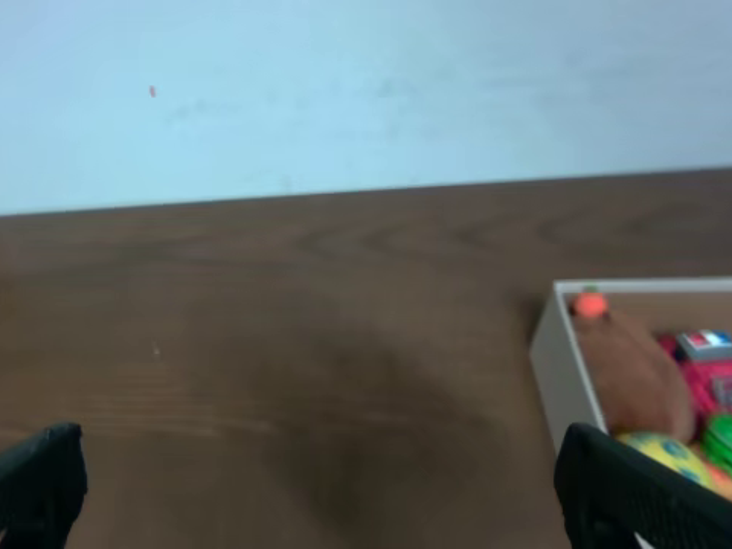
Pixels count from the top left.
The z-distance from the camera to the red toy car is 38.4 centimetres.
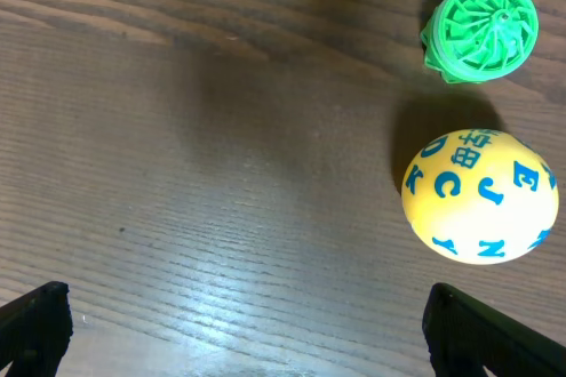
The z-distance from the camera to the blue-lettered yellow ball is 15.7 centimetres.
